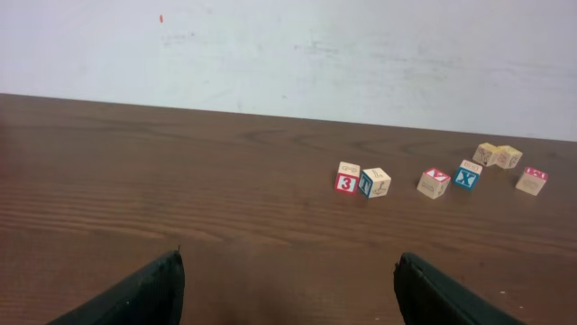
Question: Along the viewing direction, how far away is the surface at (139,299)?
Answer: Approx. 69 mm.

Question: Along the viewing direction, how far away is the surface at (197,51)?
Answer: Approx. 543 mm.

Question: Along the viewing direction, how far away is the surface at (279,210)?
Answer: Approx. 366 mm.

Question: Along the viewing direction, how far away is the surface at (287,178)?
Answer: Approx. 427 mm.

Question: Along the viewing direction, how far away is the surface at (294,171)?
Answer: Approx. 446 mm.

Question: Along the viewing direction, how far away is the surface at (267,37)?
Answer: Approx. 535 mm.

